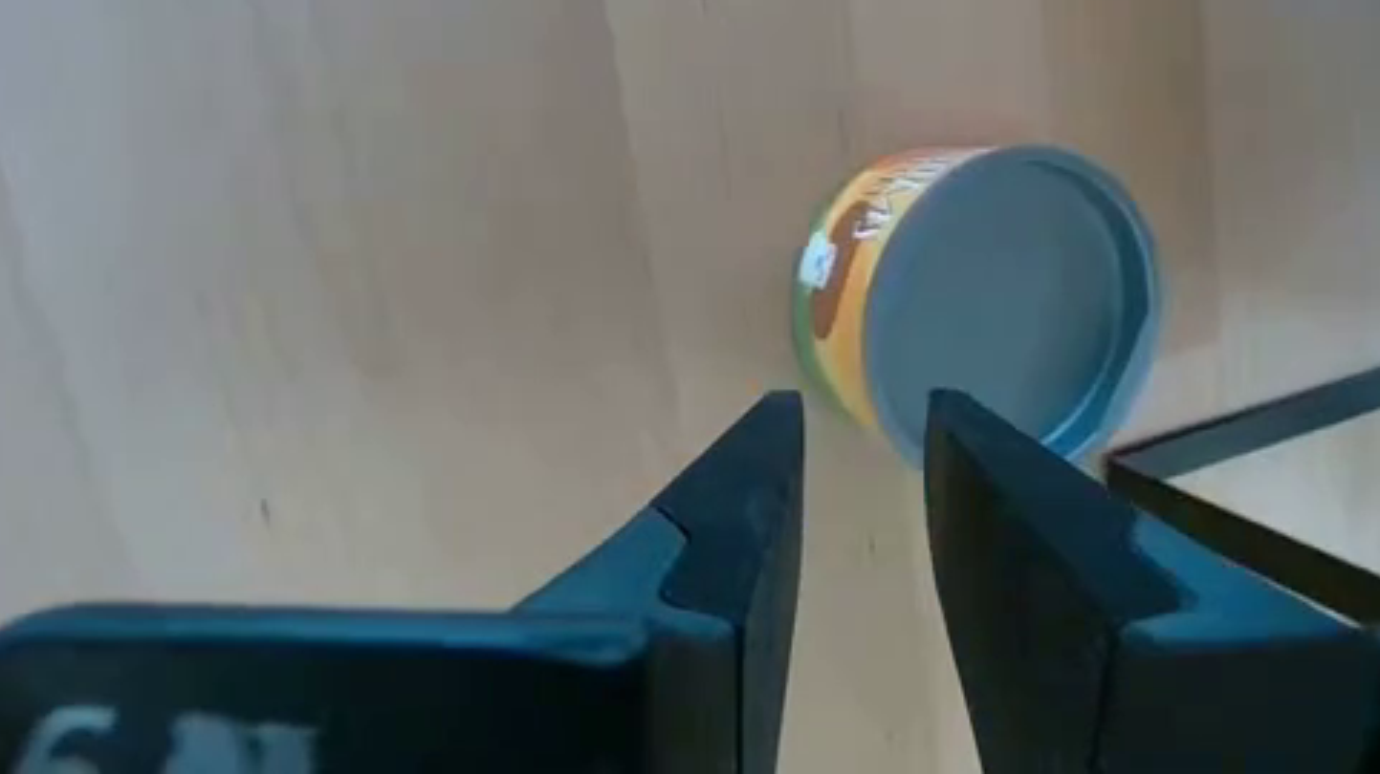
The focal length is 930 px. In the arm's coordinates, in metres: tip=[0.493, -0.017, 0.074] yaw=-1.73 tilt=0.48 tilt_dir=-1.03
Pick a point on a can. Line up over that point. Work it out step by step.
Can: pixel (976, 270)
Where the gripper would land: (678, 350)
Error right in the image: about 0.048 m
Error up in the image: about 0.016 m
Image right, in the arm's axes = (cos(yaw), sin(yaw)) = (cos(-1.73), sin(-1.73)) = (-0.159, -0.987)
Image up, in the arm's axes = (-sin(yaw), cos(yaw)) = (0.987, -0.159)
Move = error right * image right + error up * image up = 0.048 * (-0.159, -0.987) + 0.016 * (0.987, -0.159) = (0.008, -0.050) m
Goal = tip + move = (0.493, -0.017) + (0.008, -0.050) = (0.501, -0.067) m
Length of the move = sqrt(0.008^2 + (-0.050)^2) = 0.051 m
Lined up before the move (within 0.02 m)? 0.051 >= 0.02, so no
